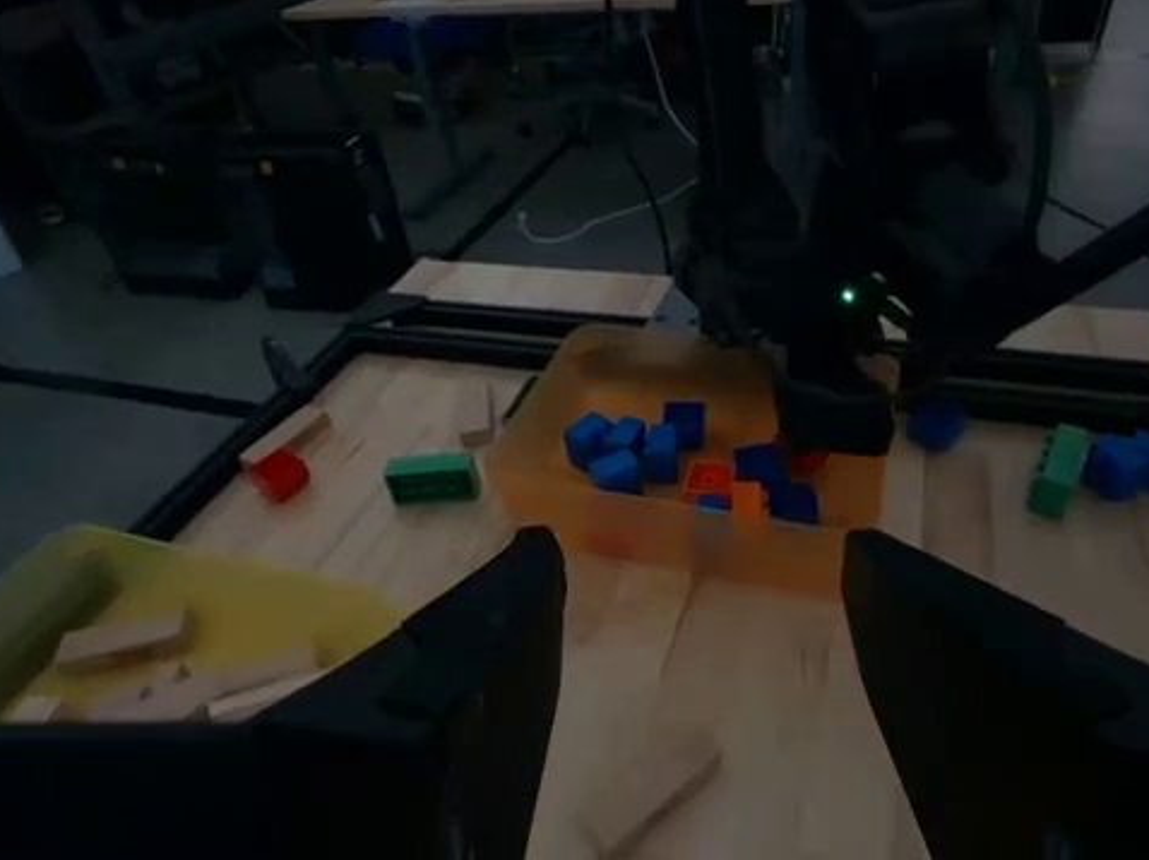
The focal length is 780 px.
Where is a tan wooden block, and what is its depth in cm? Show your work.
Position in the image: (676, 762)
Edges: (628, 763), (670, 813)
Size in pixels = √((670 − 628)² + (813 − 763)²) = 65 px
Physical size ≈ 3.1 cm
Depth = focal length × physical size ÷ size in pixels = 780 × 3.1 ÷ 65 = 37.2 cm
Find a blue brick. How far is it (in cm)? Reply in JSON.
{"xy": [585, 431], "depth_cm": 57.8}
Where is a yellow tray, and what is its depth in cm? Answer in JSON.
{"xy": [99, 575], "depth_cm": 51.4}
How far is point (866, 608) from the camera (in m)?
0.098
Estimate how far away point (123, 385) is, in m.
2.346
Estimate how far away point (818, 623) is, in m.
0.471
